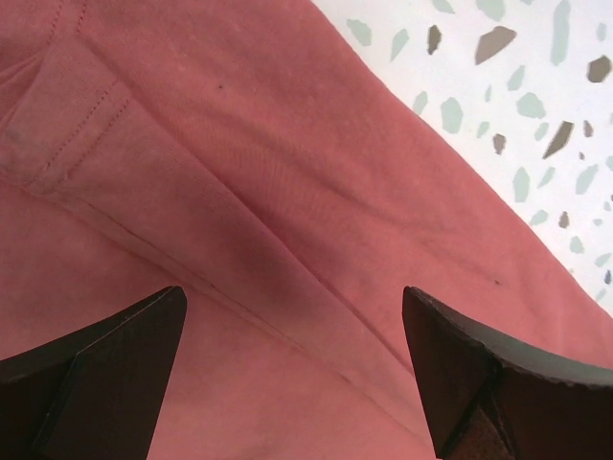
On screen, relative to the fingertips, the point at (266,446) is lower.
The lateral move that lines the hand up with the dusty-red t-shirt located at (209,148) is 3.2 cm left.
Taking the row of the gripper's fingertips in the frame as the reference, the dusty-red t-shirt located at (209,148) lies above it.
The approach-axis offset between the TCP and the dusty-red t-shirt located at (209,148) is 4.2 cm.
